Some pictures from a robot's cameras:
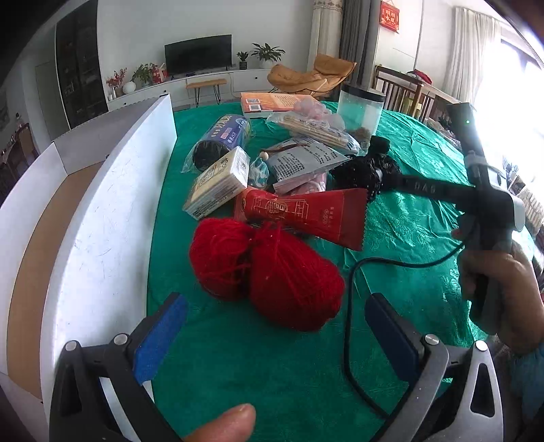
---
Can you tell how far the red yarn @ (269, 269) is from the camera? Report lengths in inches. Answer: 5.0
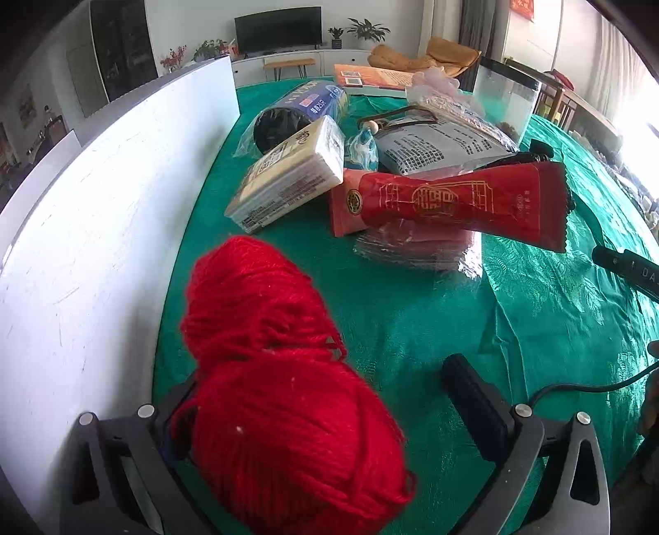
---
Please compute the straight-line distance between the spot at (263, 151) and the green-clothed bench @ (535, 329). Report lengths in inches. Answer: 9.6
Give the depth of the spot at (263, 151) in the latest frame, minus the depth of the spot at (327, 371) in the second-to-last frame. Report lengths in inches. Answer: 2.6
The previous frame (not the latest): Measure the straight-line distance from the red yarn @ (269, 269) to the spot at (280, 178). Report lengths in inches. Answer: 5.1
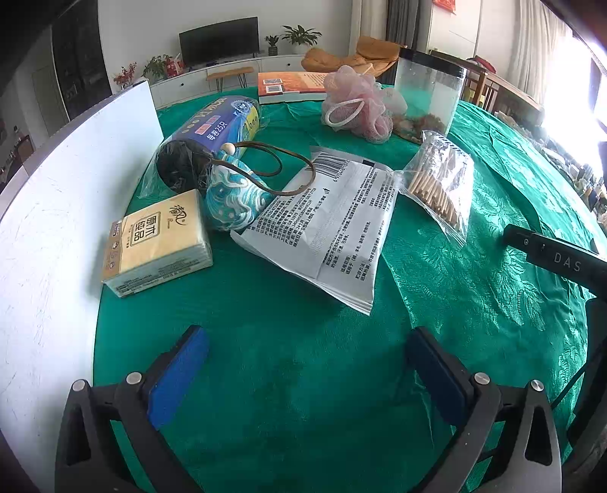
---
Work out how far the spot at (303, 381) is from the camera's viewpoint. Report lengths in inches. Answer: 3.9
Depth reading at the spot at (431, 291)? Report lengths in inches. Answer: 4.9
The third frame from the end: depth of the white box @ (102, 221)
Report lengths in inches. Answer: 4.1
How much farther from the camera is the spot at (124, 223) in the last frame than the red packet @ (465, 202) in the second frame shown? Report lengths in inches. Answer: 1.0
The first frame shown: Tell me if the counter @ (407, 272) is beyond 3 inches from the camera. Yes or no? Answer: yes
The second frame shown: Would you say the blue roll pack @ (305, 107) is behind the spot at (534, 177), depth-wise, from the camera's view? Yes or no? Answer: yes
